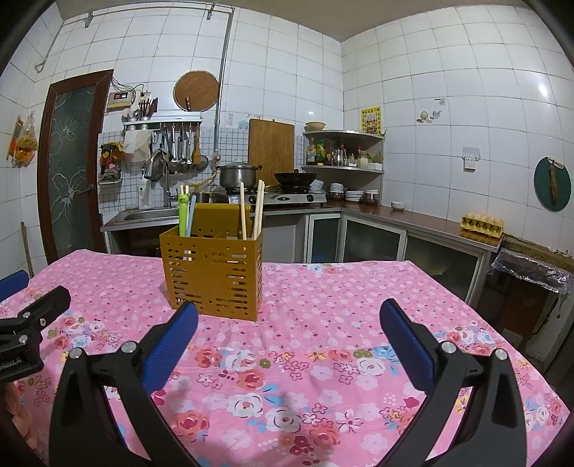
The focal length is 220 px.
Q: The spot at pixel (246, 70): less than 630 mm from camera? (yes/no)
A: No.
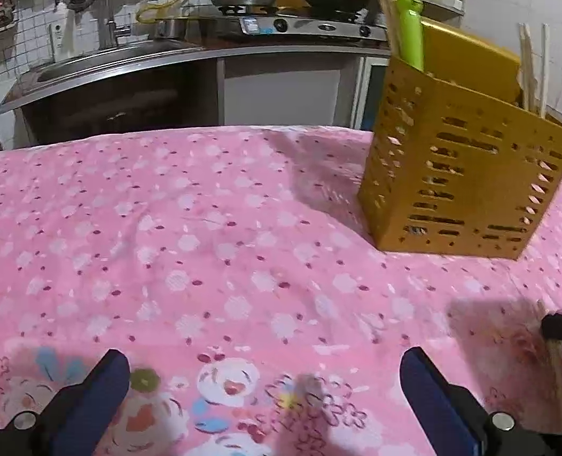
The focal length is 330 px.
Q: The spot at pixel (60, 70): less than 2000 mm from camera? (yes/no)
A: Yes.
